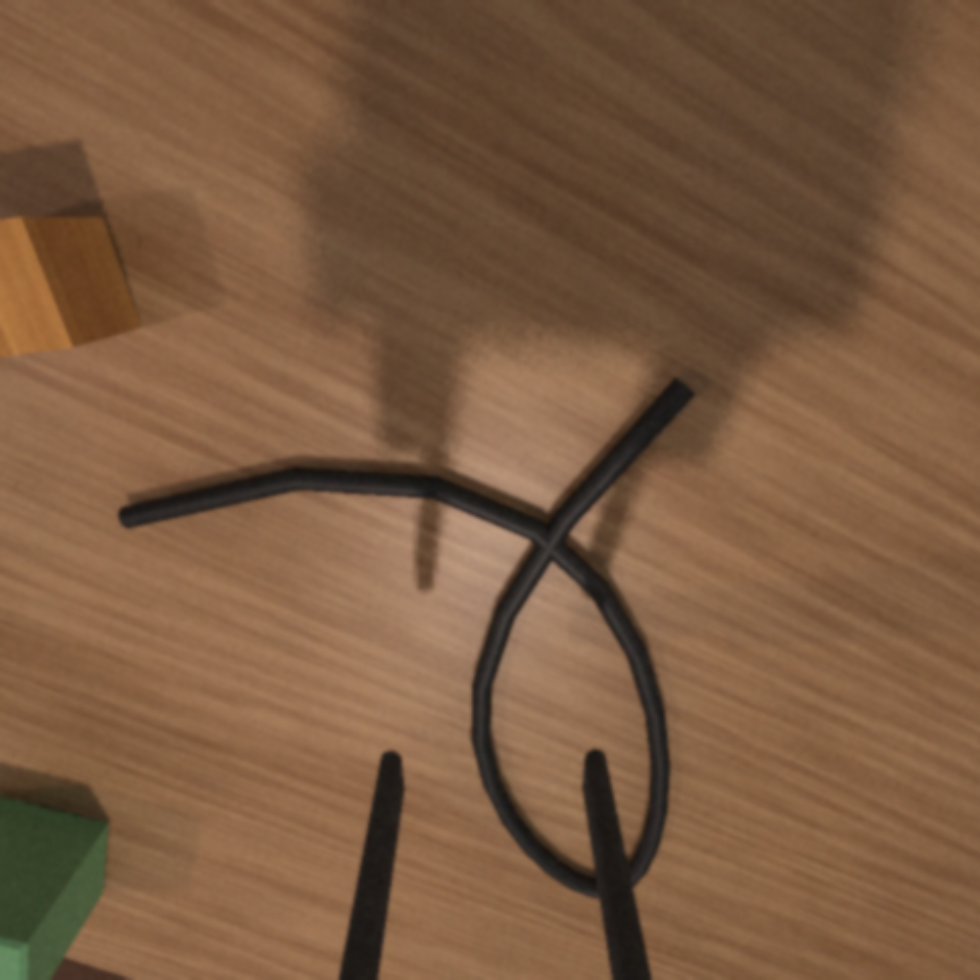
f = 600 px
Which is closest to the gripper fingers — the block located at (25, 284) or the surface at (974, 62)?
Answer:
the block located at (25, 284)
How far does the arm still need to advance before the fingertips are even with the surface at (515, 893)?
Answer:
1.4 inches
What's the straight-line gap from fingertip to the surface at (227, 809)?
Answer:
4.5 inches
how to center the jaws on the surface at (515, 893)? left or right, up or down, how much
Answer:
right 0.3 inches, down 4.1 inches
